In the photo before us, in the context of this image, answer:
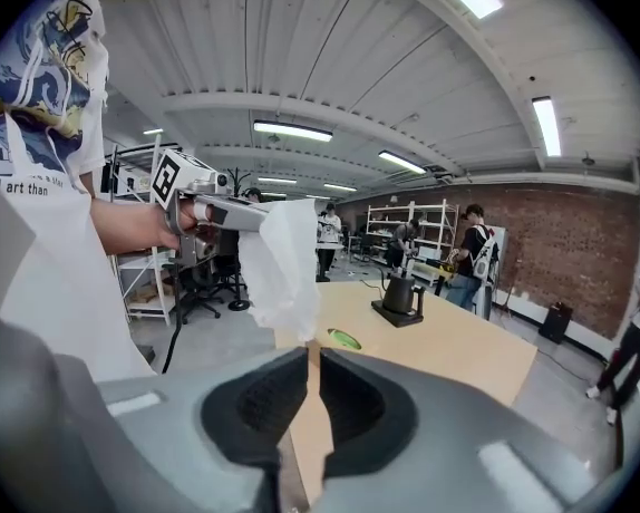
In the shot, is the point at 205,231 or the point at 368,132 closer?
the point at 205,231

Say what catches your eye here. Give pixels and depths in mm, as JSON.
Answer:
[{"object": "tissue", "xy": [283, 263], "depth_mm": 164}]

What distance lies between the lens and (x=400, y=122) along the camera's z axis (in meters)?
2.140

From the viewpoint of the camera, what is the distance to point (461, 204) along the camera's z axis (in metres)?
3.258

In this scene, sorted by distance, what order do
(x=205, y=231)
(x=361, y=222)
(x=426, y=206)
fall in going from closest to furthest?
(x=205, y=231), (x=426, y=206), (x=361, y=222)

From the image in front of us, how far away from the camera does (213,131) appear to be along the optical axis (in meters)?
2.513

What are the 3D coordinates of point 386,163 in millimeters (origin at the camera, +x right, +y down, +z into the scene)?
(1702, -2387, 3904)

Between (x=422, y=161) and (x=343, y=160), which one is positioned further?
(x=343, y=160)

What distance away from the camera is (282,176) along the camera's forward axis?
17.237ft

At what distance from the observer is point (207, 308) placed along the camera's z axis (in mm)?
1713

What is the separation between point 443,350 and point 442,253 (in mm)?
4103

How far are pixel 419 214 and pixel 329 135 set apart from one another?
11.274 ft

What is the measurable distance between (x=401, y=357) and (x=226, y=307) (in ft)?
7.128

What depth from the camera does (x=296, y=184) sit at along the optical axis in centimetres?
553.9

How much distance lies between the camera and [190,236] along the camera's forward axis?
7.66 inches

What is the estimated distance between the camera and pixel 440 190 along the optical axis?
12.337 feet

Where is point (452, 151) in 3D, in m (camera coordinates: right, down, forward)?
(2.576, -2.072, 2.538)

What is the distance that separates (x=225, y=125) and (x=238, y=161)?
6.479 feet
